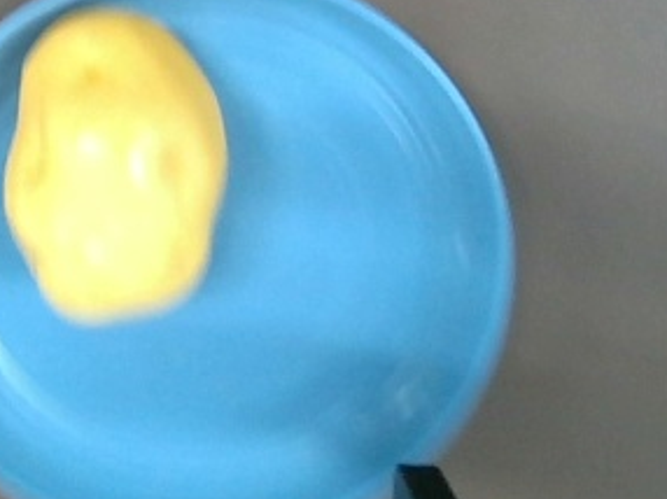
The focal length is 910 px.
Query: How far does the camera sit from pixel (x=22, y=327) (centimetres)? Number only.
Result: 30.2
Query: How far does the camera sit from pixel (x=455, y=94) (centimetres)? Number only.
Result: 28.2
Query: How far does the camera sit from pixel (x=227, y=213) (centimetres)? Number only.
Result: 30.2
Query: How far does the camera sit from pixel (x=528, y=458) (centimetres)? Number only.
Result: 35.1
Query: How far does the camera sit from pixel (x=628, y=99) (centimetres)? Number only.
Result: 31.6
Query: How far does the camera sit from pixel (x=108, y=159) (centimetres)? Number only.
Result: 24.1
